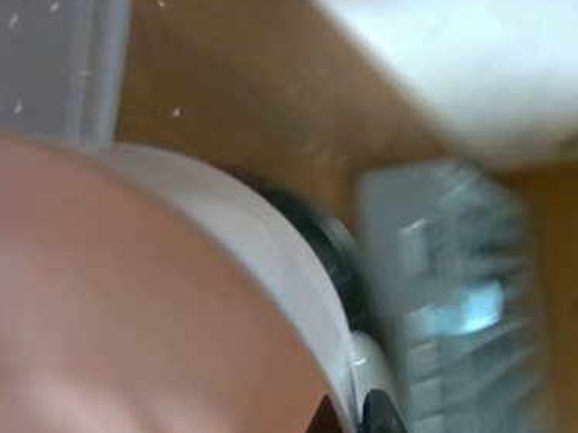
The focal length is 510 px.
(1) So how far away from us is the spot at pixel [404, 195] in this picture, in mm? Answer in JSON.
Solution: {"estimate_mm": 577}
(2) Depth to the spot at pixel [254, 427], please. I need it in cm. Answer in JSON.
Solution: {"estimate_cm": 12.8}
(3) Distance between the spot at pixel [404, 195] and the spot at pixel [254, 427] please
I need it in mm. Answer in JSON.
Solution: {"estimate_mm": 477}
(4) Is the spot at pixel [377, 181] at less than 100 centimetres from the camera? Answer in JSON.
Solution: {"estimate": true}
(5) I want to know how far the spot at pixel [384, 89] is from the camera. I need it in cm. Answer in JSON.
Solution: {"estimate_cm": 72.6}
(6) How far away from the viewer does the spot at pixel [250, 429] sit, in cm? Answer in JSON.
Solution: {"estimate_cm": 12.9}
